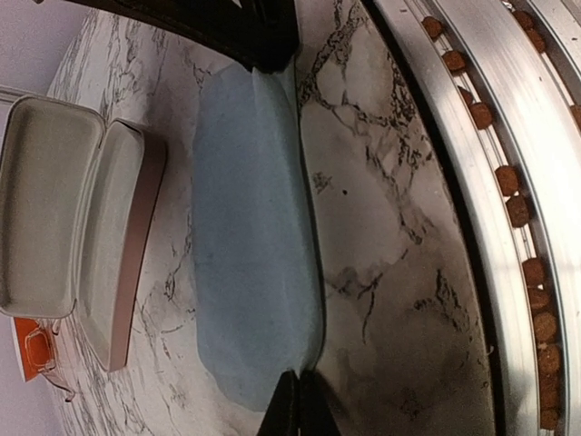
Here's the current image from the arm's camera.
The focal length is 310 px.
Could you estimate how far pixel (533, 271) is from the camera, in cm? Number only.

6.5

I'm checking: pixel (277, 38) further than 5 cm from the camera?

yes

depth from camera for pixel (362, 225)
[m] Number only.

0.088

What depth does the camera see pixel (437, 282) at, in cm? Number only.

7.5

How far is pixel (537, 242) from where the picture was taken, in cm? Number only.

6.4

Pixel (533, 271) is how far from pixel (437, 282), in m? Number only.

0.028

